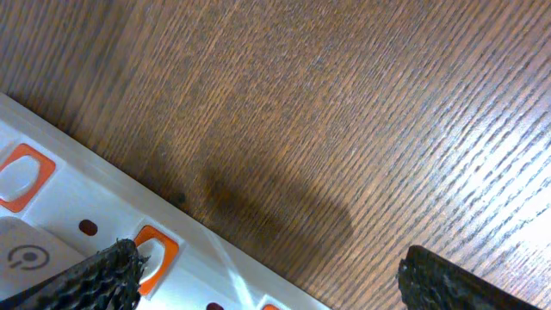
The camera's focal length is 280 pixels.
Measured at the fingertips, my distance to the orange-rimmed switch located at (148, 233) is 5 cm.
